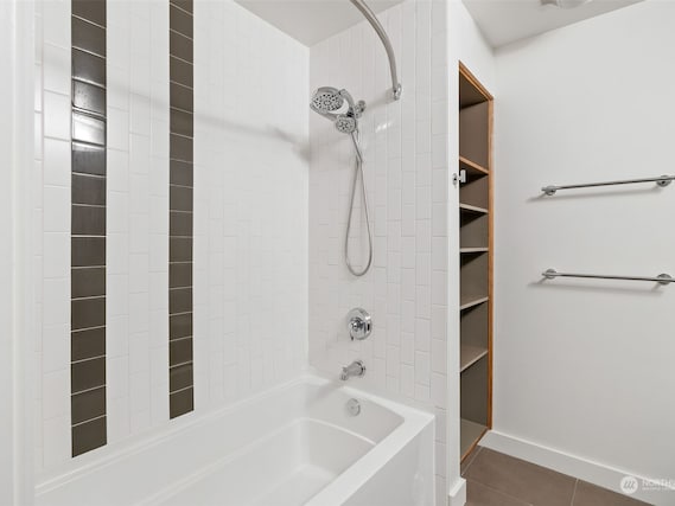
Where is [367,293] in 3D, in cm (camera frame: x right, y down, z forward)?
(14, 19, 175)

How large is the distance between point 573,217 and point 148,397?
2.08 metres

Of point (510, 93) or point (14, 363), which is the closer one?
point (14, 363)

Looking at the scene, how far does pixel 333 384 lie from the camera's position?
1.83 meters

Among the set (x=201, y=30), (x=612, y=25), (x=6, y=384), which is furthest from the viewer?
(x=612, y=25)

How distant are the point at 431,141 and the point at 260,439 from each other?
1504mm

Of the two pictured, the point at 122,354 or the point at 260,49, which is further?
the point at 260,49

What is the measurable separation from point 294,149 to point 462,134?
106 centimetres

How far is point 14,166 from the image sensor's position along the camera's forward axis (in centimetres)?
33

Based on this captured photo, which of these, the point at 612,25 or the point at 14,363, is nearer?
the point at 14,363

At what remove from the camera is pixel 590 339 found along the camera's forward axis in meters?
1.85

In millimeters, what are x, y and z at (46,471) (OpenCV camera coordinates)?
(-869, 652, 1074)

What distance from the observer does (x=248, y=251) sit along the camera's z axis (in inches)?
65.2

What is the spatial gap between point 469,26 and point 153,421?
220 centimetres

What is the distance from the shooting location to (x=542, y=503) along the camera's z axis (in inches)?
65.9

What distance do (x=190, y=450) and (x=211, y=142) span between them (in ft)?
4.01

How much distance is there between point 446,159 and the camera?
4.95ft

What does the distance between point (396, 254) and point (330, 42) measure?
1154 millimetres

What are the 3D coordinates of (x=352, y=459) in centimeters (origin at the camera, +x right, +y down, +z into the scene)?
(7, 93, 165)

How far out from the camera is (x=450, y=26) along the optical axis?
60.1 inches

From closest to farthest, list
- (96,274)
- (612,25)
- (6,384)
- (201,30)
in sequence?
(6,384) < (96,274) < (201,30) < (612,25)

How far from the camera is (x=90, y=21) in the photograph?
3.77 feet

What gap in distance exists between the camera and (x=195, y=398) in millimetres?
1455
